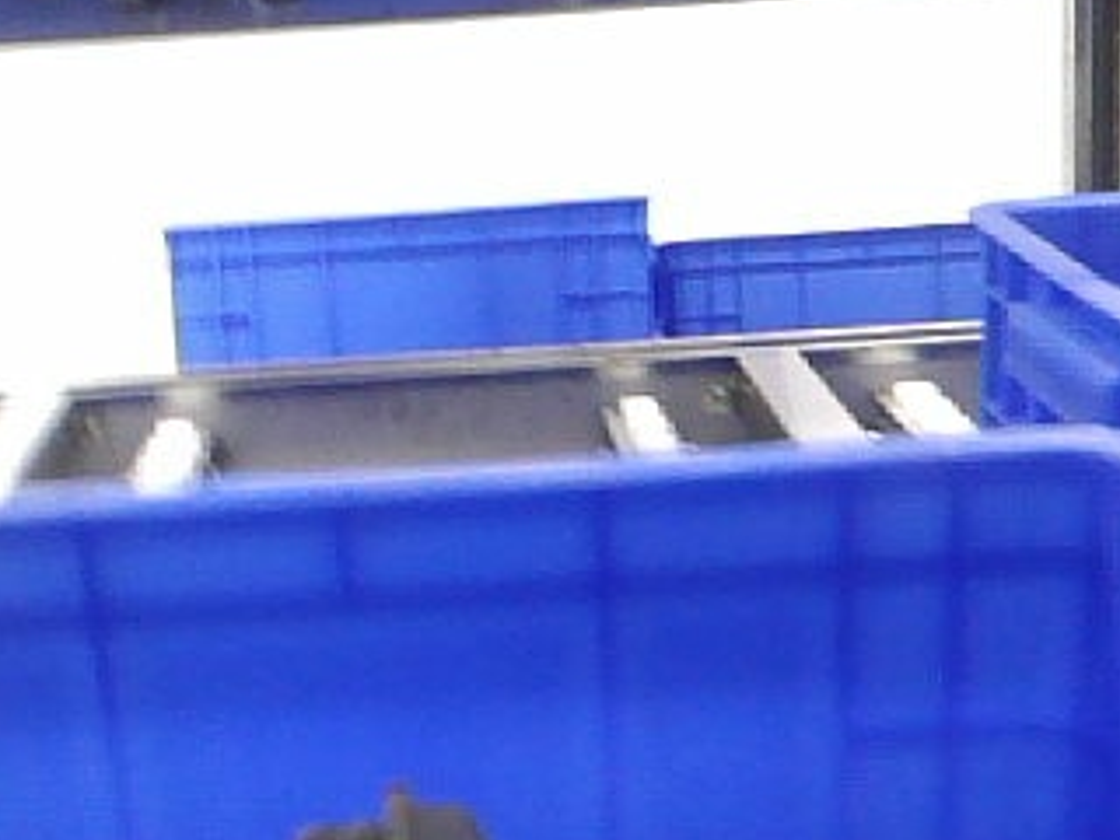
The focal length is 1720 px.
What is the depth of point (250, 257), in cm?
154.0
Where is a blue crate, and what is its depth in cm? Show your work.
Location: (516, 271)
Edges: (176, 298), (647, 267)
Size in the image = sqrt((647 - 176)**2 + (298 - 267)**2) = 472 px
Physical size ~ 42.1 cm
Depth = focal length * physical size / size in the image = 1720 * 42.1 / 472 = 153.4 cm
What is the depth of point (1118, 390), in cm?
58.0
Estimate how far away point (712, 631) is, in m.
0.470
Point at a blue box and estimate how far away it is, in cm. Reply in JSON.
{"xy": [859, 278], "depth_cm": 185.8}
